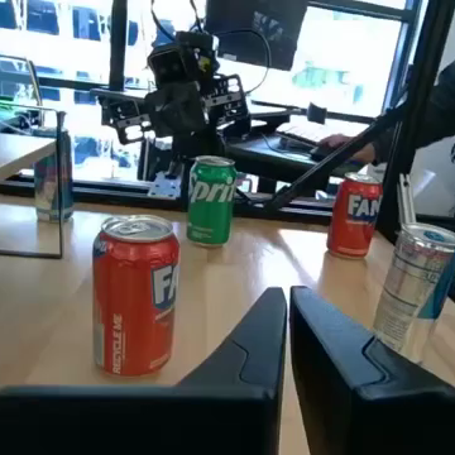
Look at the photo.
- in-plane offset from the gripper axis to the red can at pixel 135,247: 8.8 centimeters left, 5.3 centimeters down
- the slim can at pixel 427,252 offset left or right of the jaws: 14.0 centimeters right
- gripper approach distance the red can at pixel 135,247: 17.1 centimeters
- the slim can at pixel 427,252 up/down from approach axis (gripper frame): 7.5 centimeters down
